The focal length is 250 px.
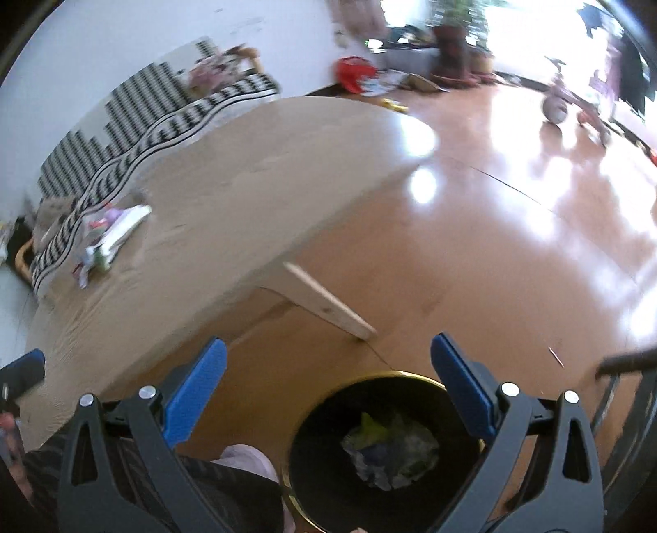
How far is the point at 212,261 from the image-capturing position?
0.667 feet

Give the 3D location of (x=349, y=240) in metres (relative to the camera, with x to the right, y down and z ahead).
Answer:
(0.062, -0.088, 0.785)

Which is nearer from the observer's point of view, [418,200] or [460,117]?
[418,200]

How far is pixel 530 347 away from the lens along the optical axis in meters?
0.458

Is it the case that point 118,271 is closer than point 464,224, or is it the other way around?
point 118,271

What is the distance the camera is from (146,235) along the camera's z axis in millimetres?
278

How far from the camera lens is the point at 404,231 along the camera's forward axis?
2.484ft

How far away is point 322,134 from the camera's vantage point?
0.297m

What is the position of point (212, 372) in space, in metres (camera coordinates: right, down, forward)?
(-0.048, 0.043, 0.090)

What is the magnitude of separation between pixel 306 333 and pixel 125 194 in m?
0.946

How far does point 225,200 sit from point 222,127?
37.3 cm

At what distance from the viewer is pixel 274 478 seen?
38.9 cm

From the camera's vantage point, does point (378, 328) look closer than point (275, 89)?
Yes

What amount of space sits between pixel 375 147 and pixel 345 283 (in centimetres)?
48.2

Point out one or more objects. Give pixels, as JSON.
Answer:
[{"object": "floor bin", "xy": [329, 472]}]

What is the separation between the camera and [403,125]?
268 millimetres

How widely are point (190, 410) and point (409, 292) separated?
0.621 meters

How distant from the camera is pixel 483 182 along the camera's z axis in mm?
810
